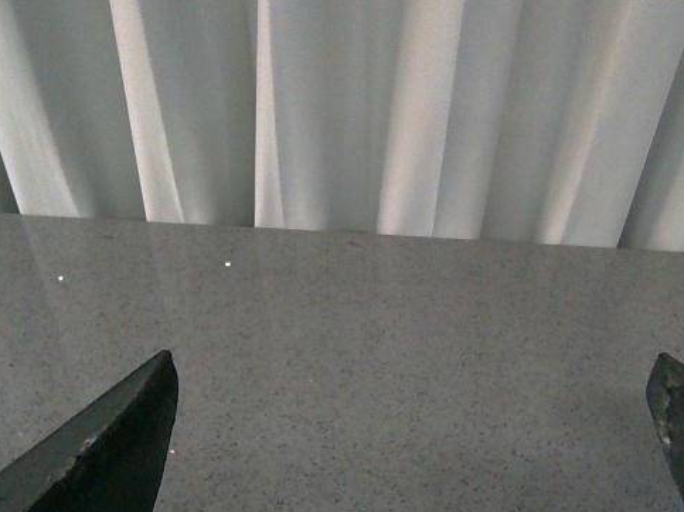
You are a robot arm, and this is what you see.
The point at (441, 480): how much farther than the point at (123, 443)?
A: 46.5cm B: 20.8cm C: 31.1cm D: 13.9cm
C: 31.1cm
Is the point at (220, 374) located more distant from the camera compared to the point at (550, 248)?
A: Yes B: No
B: No
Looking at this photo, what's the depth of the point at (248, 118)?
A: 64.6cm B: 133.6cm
A: 64.6cm
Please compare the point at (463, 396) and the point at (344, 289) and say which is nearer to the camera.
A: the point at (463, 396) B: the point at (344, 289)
A: the point at (463, 396)
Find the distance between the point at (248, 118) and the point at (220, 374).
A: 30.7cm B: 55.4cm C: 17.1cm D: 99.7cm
A: 30.7cm
